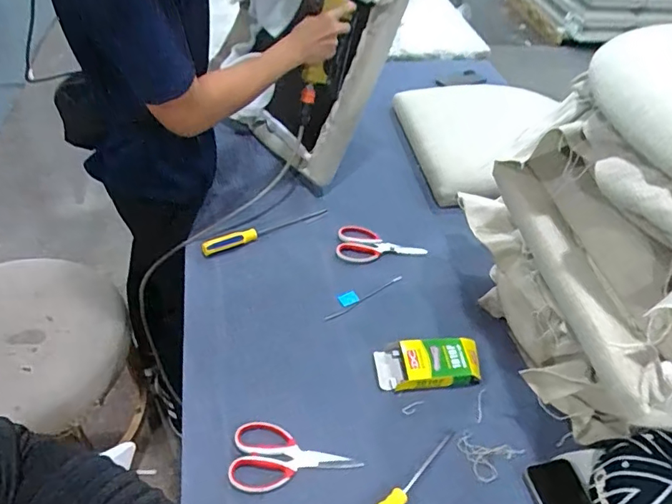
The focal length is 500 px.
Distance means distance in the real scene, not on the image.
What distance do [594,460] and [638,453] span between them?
80mm

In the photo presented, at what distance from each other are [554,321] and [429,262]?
0.308 metres

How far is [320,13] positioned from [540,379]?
728mm

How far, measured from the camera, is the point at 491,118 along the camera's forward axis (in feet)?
4.117

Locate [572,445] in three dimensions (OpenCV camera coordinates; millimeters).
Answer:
(364, 299, 768)

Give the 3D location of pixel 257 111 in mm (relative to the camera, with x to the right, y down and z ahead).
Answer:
(-192, -344, 1222)

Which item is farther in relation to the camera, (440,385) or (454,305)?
(454,305)

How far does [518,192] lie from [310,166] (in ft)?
1.669

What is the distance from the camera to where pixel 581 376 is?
73.0 centimetres

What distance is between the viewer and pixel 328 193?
45.47 inches

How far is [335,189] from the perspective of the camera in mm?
1165

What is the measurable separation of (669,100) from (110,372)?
1.082 metres

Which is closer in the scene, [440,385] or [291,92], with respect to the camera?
[440,385]

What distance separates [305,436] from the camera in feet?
2.647

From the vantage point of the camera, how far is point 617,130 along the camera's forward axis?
0.578 metres

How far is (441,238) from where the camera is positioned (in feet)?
3.584

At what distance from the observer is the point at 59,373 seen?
104.5 cm

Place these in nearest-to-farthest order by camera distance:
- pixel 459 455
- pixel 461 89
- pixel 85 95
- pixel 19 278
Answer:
pixel 459 455 → pixel 85 95 → pixel 19 278 → pixel 461 89

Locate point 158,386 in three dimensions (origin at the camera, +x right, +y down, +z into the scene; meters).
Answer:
(-0.564, 0.429, 1.587)

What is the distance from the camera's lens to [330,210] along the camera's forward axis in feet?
3.715

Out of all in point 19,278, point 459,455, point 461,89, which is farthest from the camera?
point 461,89

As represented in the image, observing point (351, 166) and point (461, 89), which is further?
point (461, 89)

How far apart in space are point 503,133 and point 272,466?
91.8 cm
